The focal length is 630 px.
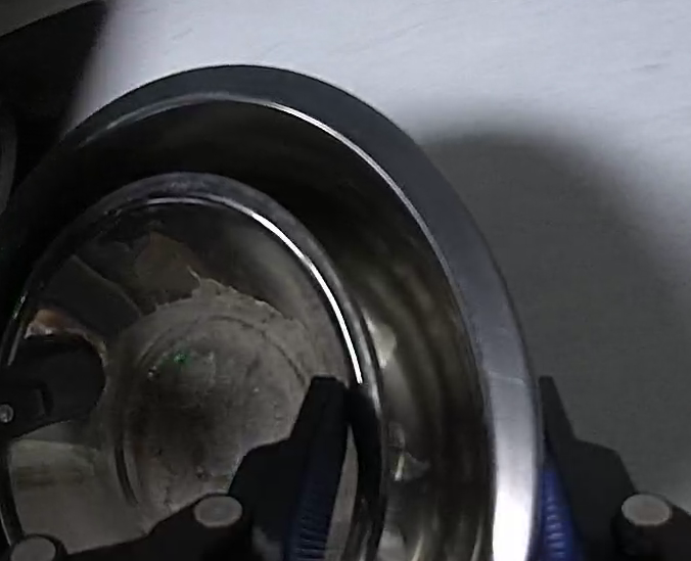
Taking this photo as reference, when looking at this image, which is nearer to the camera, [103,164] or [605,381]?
[103,164]

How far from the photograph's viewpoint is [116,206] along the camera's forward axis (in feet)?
0.591

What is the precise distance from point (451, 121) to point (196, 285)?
139 mm

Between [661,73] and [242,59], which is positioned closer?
[661,73]

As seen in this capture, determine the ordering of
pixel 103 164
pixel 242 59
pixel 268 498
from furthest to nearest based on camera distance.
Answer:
pixel 242 59 → pixel 103 164 → pixel 268 498

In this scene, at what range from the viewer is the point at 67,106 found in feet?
1.280

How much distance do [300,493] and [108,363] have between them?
0.130 metres

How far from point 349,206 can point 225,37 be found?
0.245m

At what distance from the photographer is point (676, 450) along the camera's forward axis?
0.650ft

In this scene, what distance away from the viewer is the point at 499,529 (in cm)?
9.9

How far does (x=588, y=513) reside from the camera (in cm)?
8.2

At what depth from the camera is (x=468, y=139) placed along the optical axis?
25.9cm

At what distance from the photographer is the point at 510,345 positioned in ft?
0.351

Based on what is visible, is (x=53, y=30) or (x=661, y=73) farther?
(x=53, y=30)

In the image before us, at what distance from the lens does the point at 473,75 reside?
10.48 inches

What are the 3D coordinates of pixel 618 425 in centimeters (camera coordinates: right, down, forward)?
(9.6, 5.4, 20.9)

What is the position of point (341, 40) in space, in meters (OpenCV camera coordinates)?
(-0.004, -0.119, 0.303)

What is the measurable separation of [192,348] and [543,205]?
0.142 meters

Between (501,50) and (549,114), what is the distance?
41 millimetres

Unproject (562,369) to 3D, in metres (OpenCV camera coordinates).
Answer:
(0.078, 0.034, 0.222)

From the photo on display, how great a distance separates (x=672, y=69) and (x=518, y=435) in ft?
0.651

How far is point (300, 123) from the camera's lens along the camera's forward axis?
134mm

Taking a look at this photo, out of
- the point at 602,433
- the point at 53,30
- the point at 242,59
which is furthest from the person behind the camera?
the point at 53,30
